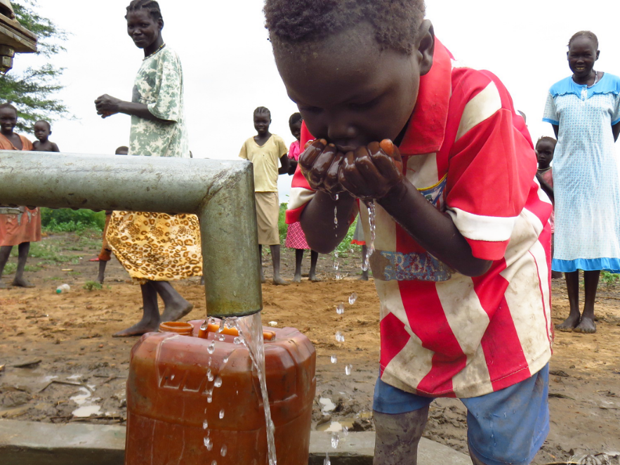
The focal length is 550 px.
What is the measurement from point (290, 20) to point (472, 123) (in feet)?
1.45

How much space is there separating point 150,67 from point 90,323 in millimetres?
1937

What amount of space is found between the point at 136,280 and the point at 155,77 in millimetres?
1245

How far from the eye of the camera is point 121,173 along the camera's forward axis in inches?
39.6

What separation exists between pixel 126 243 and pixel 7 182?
235cm

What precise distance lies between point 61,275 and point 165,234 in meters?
4.14

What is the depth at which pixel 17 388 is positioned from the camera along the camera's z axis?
264cm

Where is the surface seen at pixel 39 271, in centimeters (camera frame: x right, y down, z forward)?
(-342, 49, 710)

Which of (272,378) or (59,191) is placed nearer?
(59,191)

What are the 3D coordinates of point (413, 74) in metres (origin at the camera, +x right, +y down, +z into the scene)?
(0.20, -0.30, 1.04)

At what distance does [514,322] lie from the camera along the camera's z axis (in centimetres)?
127

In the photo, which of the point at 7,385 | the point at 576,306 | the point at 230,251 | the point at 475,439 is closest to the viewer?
the point at 230,251

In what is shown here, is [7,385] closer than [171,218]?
Yes

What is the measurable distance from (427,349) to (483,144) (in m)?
0.54

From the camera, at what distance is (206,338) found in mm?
1590

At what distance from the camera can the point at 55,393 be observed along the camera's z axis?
103 inches

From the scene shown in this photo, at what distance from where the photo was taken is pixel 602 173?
12.9 feet

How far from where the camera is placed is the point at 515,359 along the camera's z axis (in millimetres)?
1257

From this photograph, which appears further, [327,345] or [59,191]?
[327,345]

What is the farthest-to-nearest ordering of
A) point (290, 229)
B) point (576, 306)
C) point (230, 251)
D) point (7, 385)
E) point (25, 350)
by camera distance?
point (290, 229) → point (576, 306) → point (25, 350) → point (7, 385) → point (230, 251)

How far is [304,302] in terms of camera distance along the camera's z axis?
4.95 m

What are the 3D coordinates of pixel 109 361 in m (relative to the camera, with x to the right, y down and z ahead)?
(-1.09, 0.71, 3.05)

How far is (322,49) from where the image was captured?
3.11ft
